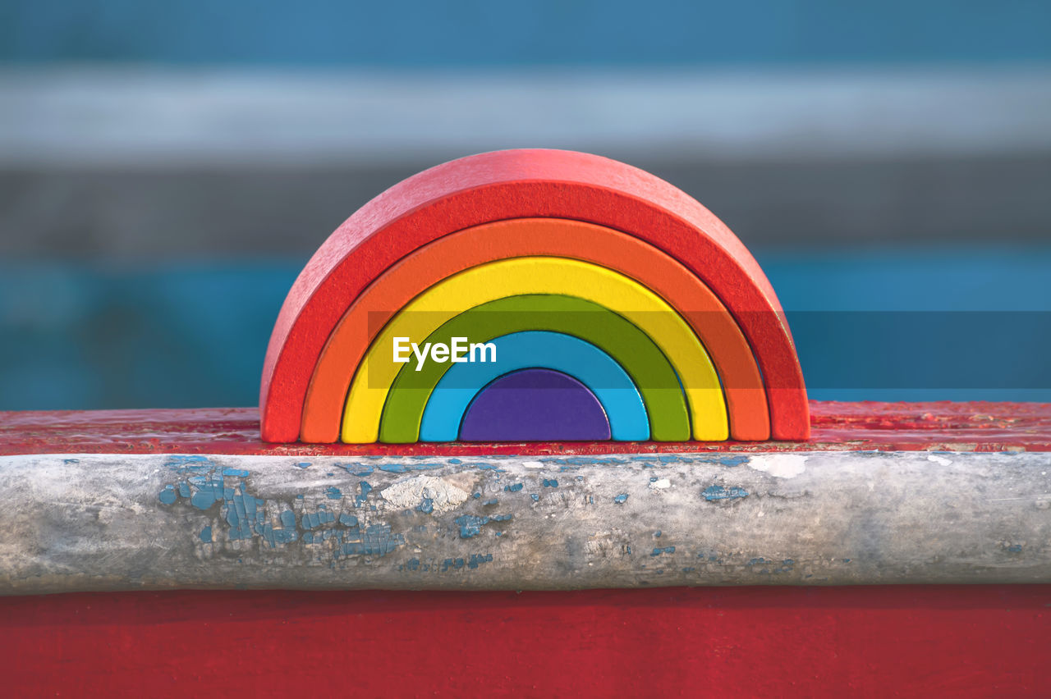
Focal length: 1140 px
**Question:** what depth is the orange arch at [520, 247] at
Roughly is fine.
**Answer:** Roughly 35 cm.

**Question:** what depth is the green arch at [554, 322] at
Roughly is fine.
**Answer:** Roughly 35 cm.

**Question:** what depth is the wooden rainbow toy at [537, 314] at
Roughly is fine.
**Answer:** Roughly 35 cm.

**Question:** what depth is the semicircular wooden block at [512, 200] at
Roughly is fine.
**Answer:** Roughly 35 cm.

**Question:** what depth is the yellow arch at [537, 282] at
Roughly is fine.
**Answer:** Roughly 35 cm.

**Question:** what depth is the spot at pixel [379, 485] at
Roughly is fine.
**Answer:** Roughly 33 cm.

